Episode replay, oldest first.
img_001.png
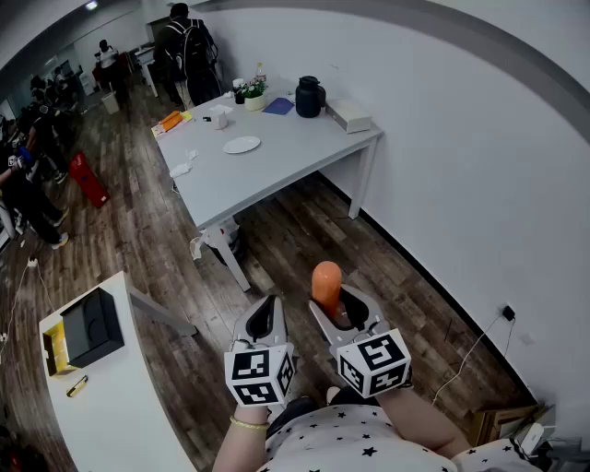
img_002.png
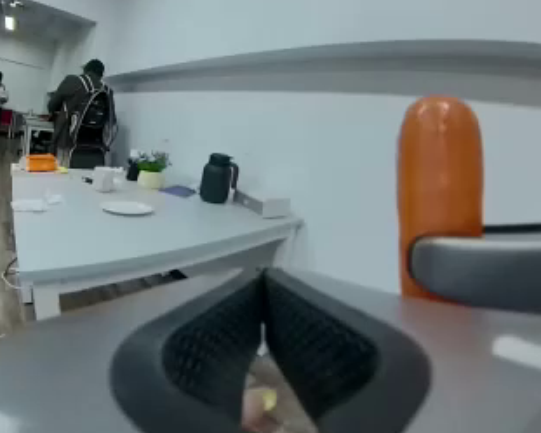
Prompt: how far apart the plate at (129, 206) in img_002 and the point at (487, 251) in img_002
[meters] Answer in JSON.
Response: {"result_m": 0.94}

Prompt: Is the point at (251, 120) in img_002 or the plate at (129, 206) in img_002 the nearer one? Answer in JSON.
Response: {"result": "plate at (129, 206) in img_002"}

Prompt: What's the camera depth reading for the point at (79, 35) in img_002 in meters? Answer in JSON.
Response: {"result_m": 2.52}

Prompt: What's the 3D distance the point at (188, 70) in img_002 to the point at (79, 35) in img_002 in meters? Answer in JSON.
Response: {"result_m": 2.73}

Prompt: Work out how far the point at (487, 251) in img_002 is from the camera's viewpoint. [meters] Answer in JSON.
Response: {"result_m": 0.09}

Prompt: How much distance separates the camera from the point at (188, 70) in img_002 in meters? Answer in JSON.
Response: {"result_m": 1.55}

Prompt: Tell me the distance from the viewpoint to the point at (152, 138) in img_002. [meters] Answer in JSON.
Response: {"result_m": 1.89}

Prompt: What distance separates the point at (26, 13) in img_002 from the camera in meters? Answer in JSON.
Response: {"result_m": 2.57}

